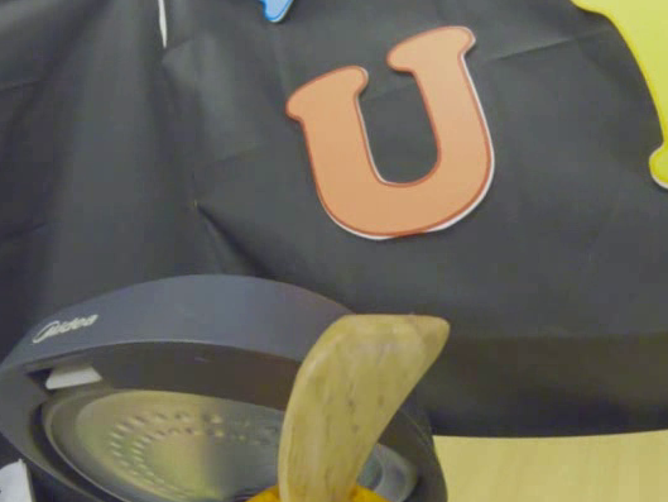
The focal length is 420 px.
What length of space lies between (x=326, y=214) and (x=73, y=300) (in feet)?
2.01

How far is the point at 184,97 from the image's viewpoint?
2.865ft

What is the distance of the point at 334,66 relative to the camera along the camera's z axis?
62.0 cm

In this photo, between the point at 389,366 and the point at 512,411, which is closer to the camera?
the point at 389,366

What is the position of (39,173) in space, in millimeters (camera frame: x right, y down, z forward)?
(-702, -258, 822)

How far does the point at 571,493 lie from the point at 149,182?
3.264 ft

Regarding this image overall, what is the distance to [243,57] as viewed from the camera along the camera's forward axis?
0.74m

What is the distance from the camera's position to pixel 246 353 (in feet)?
0.32

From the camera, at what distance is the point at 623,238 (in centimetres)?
40.9

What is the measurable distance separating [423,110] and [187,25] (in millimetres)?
695

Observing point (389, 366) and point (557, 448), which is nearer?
point (389, 366)

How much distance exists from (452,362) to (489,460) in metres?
0.19

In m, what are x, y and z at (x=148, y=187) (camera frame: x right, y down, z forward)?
(-0.403, -0.176, 0.856)

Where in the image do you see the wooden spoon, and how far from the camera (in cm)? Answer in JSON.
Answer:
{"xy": [341, 433], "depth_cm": 8.5}

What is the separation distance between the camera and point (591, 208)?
430 mm

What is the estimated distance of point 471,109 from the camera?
0.50m

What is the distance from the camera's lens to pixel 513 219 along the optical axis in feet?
1.65
